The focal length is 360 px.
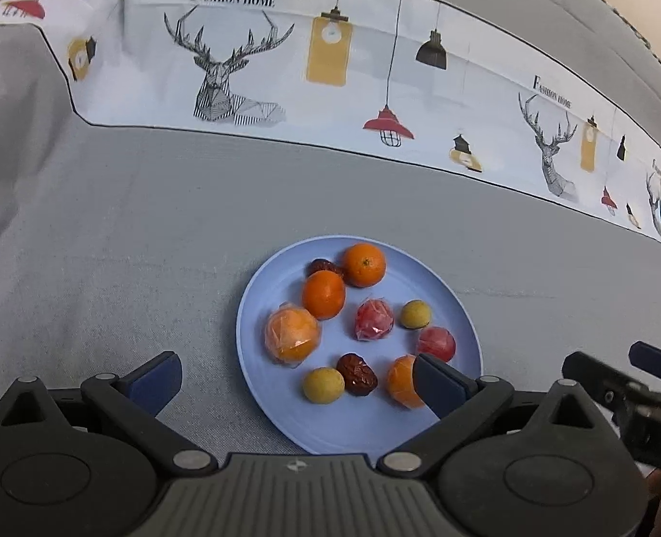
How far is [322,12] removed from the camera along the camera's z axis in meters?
0.44

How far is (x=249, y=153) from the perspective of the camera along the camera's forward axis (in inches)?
15.60

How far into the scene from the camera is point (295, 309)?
0.812ft

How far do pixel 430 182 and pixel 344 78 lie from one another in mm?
202

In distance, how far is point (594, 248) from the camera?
52.1cm

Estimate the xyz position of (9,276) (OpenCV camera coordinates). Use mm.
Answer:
(-275, 7, 215)

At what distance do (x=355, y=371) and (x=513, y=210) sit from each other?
38.9cm

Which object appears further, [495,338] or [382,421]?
[495,338]

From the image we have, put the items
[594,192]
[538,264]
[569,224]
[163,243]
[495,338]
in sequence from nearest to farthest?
1. [163,243]
2. [495,338]
3. [538,264]
4. [569,224]
5. [594,192]

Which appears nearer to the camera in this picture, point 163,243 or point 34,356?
point 34,356

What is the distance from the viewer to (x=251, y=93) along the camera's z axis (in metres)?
0.45

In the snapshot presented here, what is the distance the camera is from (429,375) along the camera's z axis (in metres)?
0.12

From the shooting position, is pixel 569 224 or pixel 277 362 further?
pixel 569 224

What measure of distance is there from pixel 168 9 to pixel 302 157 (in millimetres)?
314

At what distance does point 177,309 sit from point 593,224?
74.2 cm

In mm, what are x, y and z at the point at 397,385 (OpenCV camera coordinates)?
(50, 85, 249)

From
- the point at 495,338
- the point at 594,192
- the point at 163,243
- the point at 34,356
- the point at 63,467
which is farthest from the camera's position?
the point at 594,192

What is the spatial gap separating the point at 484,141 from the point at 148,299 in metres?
0.57

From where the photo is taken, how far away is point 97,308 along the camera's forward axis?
0.23 metres

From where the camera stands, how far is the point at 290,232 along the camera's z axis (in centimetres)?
34.0

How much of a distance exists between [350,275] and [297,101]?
0.30 metres

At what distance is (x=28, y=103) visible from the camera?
233 mm

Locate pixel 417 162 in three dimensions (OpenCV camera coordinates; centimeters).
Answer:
(12.6, -15.0, 48.4)
